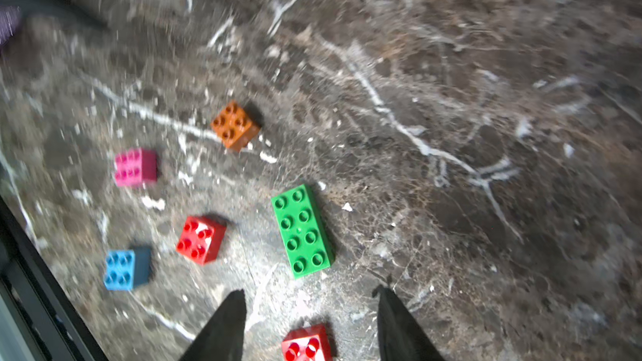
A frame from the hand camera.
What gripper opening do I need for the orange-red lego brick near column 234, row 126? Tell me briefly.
The orange-red lego brick near column 234, row 126 is approximately 0.037 m in width.

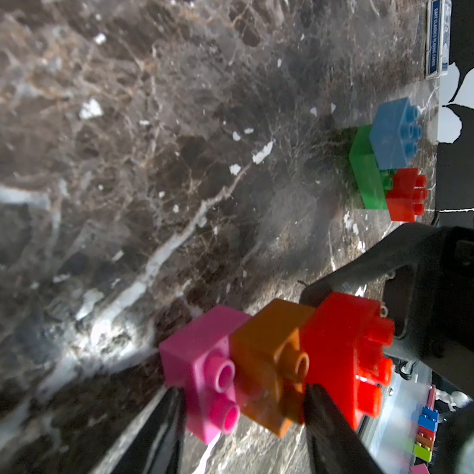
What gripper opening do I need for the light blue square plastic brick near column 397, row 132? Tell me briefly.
The light blue square plastic brick near column 397, row 132 is approximately 0.039 m in width.

